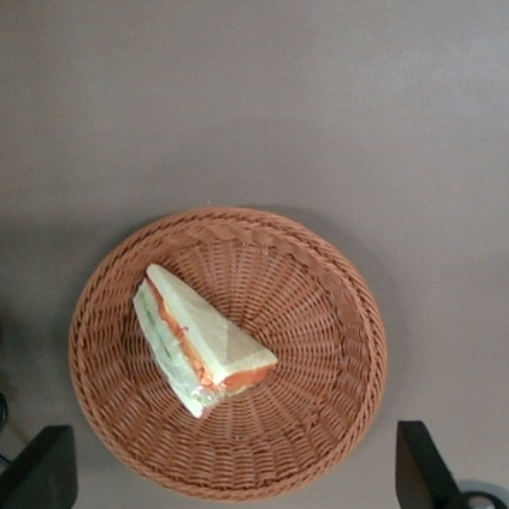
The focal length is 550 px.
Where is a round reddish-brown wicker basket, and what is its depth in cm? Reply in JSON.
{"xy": [318, 426], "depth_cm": 55.3}
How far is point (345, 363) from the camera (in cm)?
54.2
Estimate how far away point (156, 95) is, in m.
0.50
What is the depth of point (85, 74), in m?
0.50
